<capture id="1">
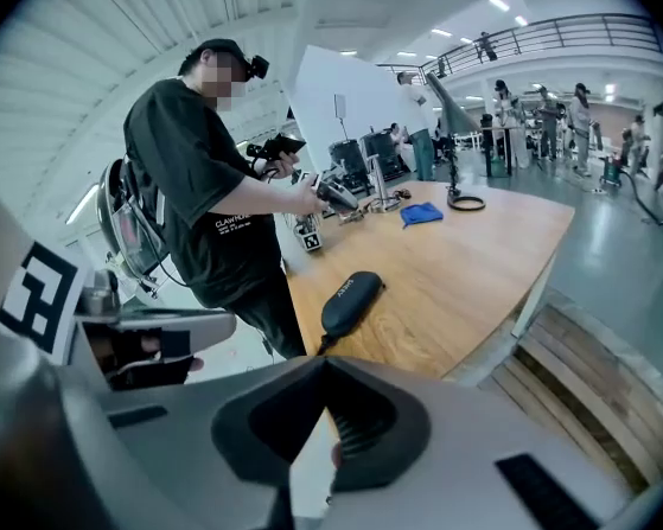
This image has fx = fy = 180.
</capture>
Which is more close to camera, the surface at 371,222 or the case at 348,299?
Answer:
The case at 348,299.
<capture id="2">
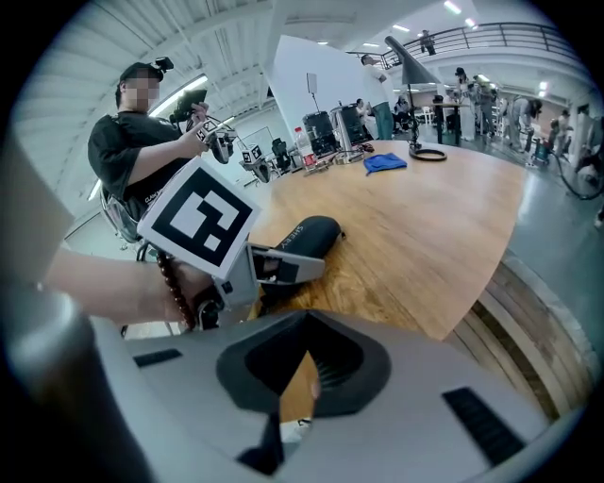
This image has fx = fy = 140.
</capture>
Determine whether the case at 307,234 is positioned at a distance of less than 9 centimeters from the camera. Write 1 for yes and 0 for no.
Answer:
0
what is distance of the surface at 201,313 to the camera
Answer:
Around 10.9 centimeters.
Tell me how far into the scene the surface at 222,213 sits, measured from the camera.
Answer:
Around 9.1 centimeters.
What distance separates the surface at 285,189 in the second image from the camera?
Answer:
Around 62.6 centimeters.
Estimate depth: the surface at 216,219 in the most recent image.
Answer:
Around 8.8 centimeters.
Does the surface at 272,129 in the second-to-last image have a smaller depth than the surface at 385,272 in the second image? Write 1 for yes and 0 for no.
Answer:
0
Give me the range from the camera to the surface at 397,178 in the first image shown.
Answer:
Around 356.2 centimeters.
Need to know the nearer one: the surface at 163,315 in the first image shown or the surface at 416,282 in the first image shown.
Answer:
The surface at 163,315 in the first image shown.
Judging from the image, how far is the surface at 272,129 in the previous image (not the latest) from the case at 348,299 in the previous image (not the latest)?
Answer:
Around 576.6 centimeters.
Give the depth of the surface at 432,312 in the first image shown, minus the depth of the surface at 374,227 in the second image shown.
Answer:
5.1 centimeters.
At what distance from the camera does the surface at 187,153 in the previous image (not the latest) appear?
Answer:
Around 26.8 centimeters.
